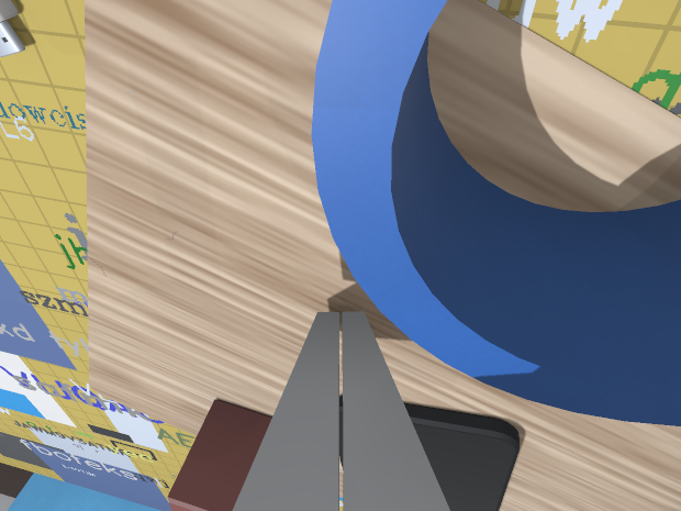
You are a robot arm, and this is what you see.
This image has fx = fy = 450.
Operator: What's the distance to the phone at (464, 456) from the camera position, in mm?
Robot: It's roughly 187 millimeters from the lens.
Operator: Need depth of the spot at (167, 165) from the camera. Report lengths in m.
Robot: It's 0.129 meters away.
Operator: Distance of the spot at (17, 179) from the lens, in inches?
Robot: 5.9 inches.
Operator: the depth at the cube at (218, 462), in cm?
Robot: Close to 20.3 centimeters.
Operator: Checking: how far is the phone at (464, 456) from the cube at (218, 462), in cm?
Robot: Just about 10.9 centimeters.
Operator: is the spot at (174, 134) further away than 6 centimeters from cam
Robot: yes
